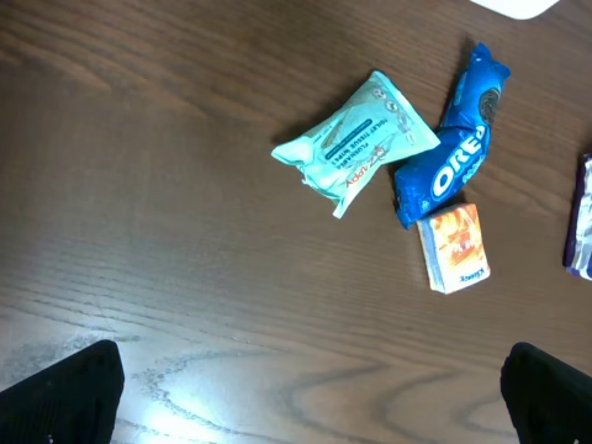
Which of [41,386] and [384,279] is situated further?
[384,279]

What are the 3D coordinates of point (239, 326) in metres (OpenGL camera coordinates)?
(-0.047, -0.088, -0.339)

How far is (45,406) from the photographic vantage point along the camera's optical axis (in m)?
0.072

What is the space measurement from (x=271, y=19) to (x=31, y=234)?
0.252 m

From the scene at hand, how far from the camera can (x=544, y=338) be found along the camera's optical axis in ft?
1.405

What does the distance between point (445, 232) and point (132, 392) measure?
0.294 m

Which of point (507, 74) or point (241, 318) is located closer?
point (241, 318)

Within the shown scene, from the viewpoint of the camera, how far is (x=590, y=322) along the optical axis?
0.445 m

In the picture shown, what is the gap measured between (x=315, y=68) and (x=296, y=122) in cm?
5.1

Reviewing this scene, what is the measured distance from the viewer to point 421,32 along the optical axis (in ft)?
1.226

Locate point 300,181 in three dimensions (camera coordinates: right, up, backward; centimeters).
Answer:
(0.4, 3.5, -34.8)

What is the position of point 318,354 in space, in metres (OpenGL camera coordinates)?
(0.021, -0.119, -0.359)

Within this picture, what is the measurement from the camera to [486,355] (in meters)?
0.408

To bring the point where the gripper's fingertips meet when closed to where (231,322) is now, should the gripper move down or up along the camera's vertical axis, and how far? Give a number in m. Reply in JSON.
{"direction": "down", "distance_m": 0.050}

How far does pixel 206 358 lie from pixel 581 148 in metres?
0.450

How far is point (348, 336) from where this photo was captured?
0.366 metres

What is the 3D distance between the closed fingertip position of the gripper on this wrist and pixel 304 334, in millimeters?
268

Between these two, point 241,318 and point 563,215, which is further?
point 563,215

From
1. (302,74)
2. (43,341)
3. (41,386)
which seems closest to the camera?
(41,386)

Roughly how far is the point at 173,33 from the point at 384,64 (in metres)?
0.184

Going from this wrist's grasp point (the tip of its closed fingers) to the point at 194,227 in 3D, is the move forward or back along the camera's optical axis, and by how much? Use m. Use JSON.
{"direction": "forward", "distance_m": 0.231}

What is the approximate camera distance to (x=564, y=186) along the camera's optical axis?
428 millimetres

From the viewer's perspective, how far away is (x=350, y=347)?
0.367 meters

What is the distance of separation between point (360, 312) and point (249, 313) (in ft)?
0.337

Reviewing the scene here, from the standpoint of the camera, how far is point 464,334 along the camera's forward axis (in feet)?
1.311

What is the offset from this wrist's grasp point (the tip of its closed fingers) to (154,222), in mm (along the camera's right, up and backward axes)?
(-113, 33, -223)

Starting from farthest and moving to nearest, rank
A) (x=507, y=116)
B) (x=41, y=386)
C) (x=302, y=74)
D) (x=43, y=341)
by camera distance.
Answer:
(x=507, y=116)
(x=302, y=74)
(x=43, y=341)
(x=41, y=386)
